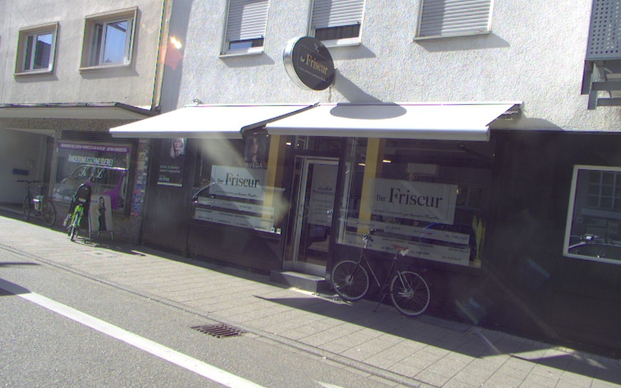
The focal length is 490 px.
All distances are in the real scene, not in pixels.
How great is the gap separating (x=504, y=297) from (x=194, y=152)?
7085mm

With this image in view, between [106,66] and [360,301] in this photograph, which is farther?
[106,66]

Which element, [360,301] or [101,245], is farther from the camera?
[101,245]

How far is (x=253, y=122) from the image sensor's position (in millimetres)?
7973

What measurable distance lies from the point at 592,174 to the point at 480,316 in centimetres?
241

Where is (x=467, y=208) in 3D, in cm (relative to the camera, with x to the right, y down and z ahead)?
(385, 35, 1181)

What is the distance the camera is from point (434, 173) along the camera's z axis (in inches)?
479

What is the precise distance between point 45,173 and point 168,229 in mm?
8368

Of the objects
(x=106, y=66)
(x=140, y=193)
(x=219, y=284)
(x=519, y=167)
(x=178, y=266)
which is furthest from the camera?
(x=106, y=66)

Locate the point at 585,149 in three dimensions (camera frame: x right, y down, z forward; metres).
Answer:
(3.65, -0.57, 6.39)

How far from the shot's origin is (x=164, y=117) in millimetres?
10056

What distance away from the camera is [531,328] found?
6.56m

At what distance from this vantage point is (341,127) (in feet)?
22.4

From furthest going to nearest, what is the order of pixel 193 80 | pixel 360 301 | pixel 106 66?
pixel 106 66 → pixel 193 80 → pixel 360 301

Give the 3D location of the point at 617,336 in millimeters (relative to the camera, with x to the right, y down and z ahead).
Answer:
(3895, 1735, 6003)

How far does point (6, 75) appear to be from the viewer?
639 inches

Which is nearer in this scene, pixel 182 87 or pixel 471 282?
pixel 471 282

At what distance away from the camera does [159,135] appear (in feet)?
28.1

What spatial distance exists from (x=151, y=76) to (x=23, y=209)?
5771 mm

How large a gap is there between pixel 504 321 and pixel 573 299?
0.95 m

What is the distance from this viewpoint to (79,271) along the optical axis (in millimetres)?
8305

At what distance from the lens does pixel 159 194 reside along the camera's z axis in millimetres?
11316

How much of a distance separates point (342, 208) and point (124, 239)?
20.2ft
